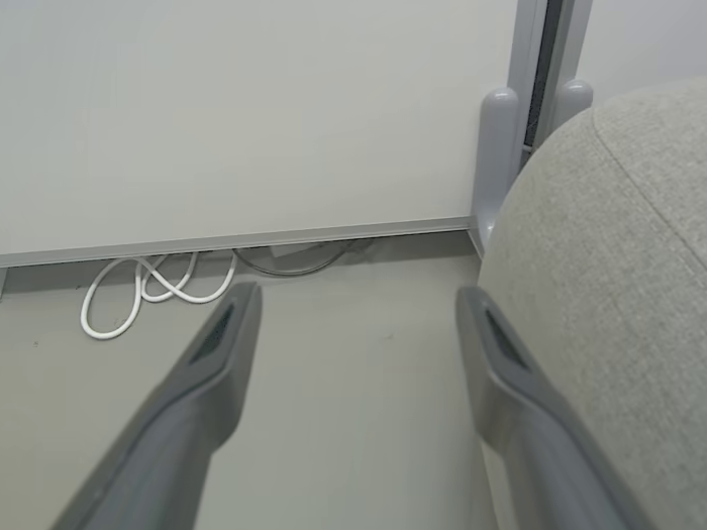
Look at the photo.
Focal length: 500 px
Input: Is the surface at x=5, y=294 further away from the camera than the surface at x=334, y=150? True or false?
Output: True.
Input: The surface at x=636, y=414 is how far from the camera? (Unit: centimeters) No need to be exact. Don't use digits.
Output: Sixteen centimetres.
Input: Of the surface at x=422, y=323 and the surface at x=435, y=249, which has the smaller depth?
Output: The surface at x=422, y=323.
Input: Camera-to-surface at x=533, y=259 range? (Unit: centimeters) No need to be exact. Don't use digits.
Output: Twenty-four centimetres.
